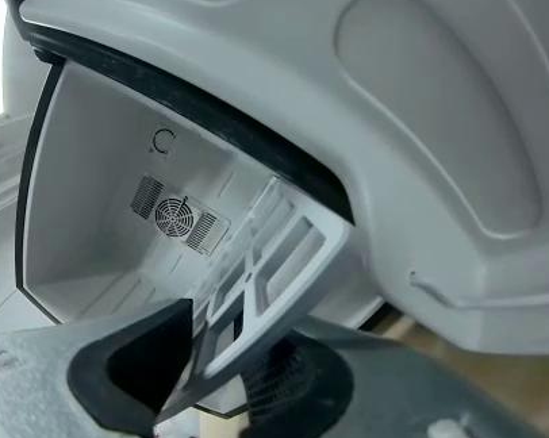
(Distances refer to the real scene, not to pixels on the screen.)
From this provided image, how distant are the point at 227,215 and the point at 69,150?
29.1 cm

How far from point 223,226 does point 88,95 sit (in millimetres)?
317

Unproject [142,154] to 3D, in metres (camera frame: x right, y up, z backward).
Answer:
(-0.249, 0.125, -0.324)

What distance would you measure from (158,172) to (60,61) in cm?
26.1

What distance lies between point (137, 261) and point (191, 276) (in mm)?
134

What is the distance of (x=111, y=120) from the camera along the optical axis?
8.28 inches

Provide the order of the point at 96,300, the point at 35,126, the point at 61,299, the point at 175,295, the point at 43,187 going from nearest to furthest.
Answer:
the point at 35,126
the point at 43,187
the point at 61,299
the point at 96,300
the point at 175,295

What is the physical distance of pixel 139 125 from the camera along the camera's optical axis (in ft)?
0.94

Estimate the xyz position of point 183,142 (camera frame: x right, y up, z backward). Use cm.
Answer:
(-16.2, 14.1, -33.0)

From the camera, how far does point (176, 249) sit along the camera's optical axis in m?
0.40

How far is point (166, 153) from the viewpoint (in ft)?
1.09

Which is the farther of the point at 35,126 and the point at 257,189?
the point at 257,189

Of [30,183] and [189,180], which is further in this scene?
[189,180]

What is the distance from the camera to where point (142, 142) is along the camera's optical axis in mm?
316

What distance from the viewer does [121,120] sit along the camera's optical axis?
0.23 m

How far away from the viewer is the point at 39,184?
145 millimetres

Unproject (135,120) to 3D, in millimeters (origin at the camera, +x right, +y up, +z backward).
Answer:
(-228, 169, -268)

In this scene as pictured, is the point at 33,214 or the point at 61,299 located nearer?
the point at 33,214

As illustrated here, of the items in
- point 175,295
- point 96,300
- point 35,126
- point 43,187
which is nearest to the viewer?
point 35,126

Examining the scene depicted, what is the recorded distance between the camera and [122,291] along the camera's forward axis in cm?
33.7

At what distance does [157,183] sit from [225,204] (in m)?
0.14

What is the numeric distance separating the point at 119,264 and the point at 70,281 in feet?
0.42

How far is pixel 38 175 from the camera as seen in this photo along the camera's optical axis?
0.444 ft
